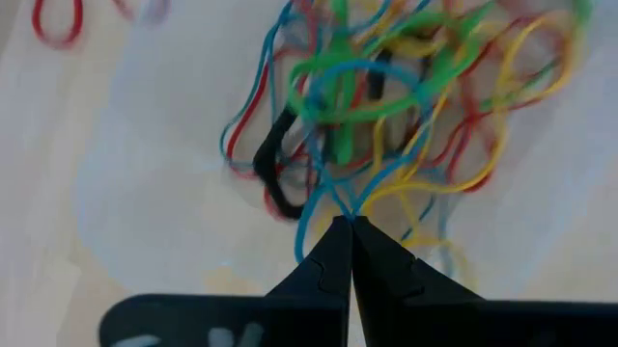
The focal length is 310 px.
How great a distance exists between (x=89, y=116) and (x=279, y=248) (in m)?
0.133

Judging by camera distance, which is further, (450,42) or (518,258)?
(518,258)

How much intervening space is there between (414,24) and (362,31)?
2.3cm

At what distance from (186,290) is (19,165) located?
0.127m

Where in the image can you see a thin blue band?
(311, 208)

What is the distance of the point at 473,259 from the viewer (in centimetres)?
15.7

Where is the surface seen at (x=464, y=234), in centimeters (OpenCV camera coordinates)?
(7.7, 2.9, 15.6)

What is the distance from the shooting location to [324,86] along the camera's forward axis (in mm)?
141

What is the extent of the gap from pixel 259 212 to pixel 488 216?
117 mm

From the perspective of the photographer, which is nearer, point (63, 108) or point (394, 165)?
point (394, 165)

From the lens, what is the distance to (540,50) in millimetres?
138

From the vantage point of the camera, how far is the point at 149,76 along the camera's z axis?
6.69 inches

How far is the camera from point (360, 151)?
15.2 centimetres

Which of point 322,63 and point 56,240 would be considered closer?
point 322,63

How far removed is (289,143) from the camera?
158 mm

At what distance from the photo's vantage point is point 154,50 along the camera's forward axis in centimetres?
16.8

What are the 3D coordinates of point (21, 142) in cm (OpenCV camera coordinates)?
(-17.4, -2.1, 18.5)

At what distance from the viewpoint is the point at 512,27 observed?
13.9 centimetres
